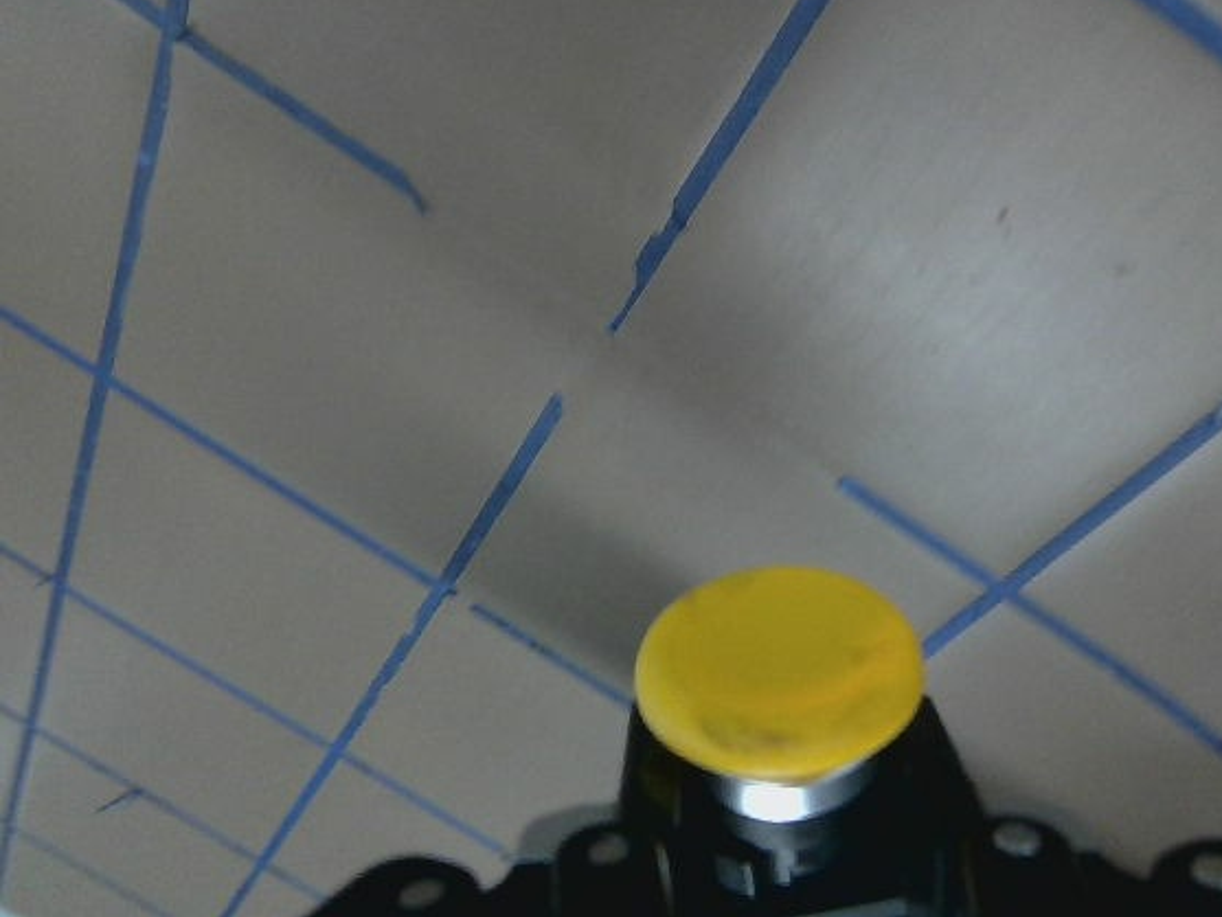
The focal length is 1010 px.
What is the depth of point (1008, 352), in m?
0.442
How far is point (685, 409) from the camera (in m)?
0.506
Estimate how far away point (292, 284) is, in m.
0.529
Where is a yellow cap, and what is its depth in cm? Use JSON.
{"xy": [777, 672], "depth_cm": 14.9}
